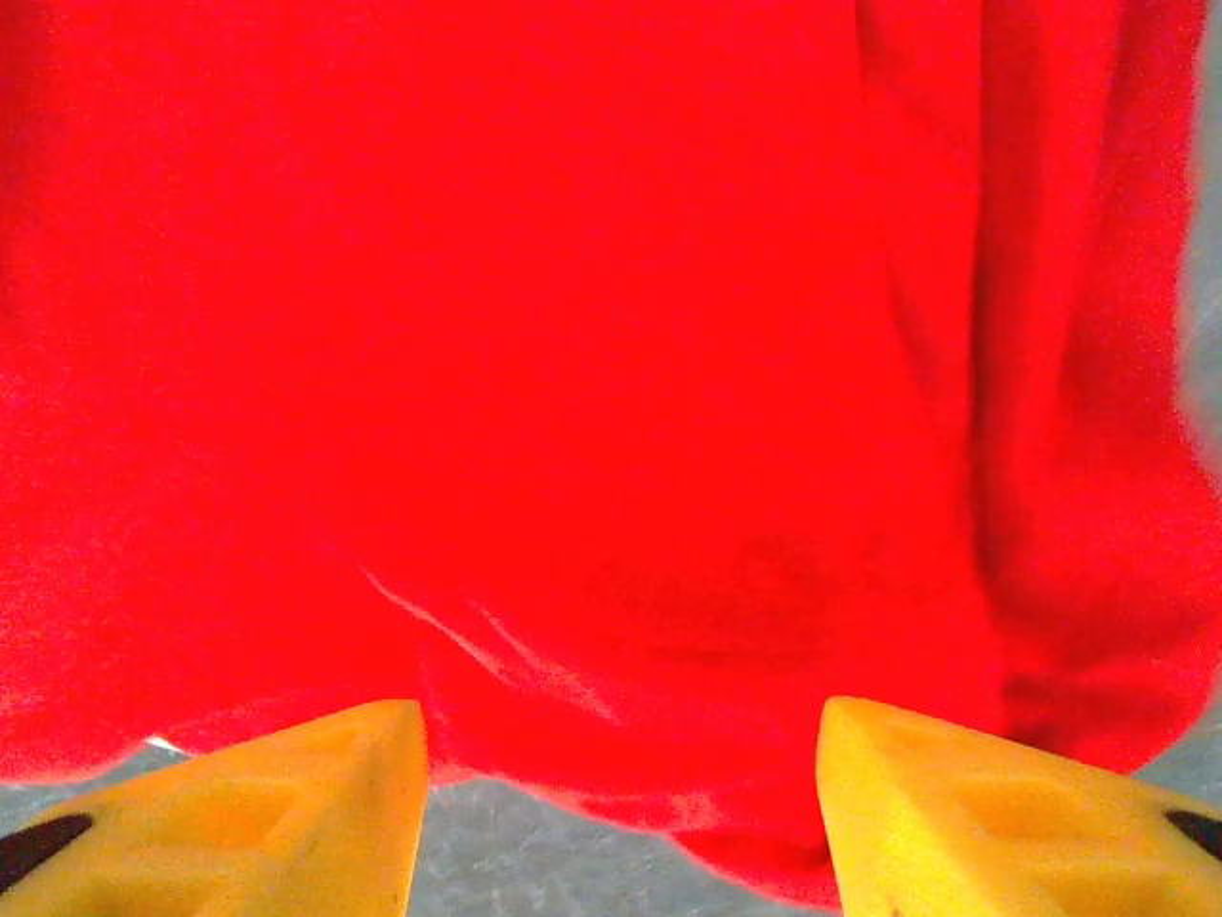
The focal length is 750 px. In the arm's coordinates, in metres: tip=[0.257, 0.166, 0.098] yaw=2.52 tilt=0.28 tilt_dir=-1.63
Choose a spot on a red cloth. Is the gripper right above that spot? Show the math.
Red cloth: pixel (625, 381)
Spot straight below the gripper: (668, 548)
Offset right in the picture ~ -0.009 m
Offset up in the picture ~ 0.035 m
Picture right, in the arm's axes = (cos(yaw), sin(yaw)) = (cos(2.52), sin(2.52)) = (-0.813, 0.582)
Picture up, in the arm's axes = (-sin(yaw), cos(yaw)) = (-0.582, -0.813)
Move = offset right * picture right + offset up * picture up = -0.009 * (-0.813, 0.582) + 0.035 * (-0.582, -0.813) = (-0.013, -0.034) m
Target = tip + move = (0.257, 0.166) + (-0.013, -0.034) = (0.244, 0.132) m
Distance to move = sqrt((-0.013)**2 + (-0.034)**2) = 0.036 m
Lined up (within 0.02 m)? 0.036 >= 0.02, so no
